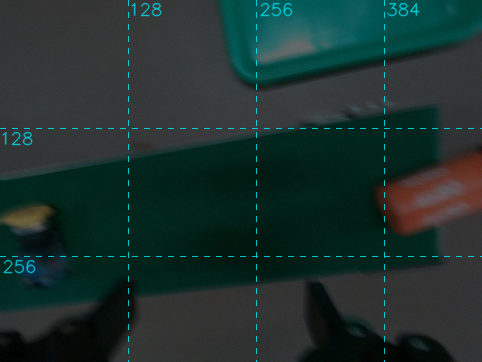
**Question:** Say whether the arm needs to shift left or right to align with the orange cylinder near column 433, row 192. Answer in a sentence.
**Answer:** Pretty sure it's right.

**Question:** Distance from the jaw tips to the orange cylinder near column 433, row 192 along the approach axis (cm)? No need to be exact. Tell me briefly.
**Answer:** Close to 9 cm.

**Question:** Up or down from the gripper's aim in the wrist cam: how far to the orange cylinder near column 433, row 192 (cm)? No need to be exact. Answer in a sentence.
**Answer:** Jog 4 cm up.

